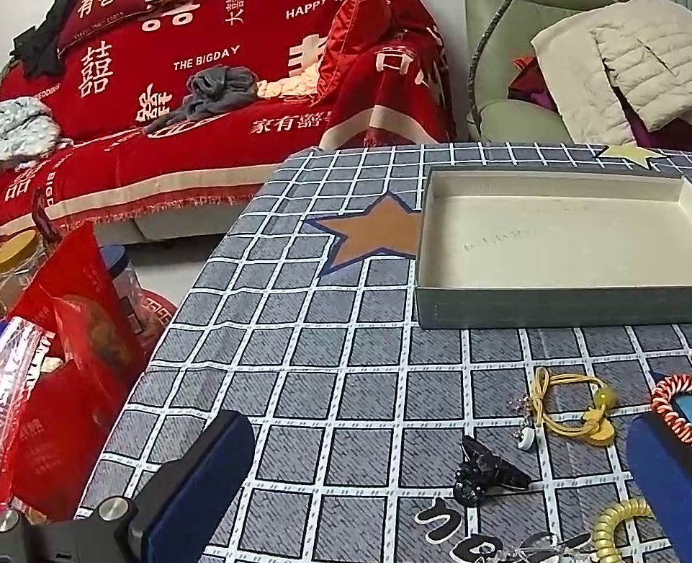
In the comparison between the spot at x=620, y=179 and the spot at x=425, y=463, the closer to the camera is the spot at x=425, y=463.
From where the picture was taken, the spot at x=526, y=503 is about 0.184 m away.
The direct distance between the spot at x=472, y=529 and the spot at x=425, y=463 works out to 0.045 m.
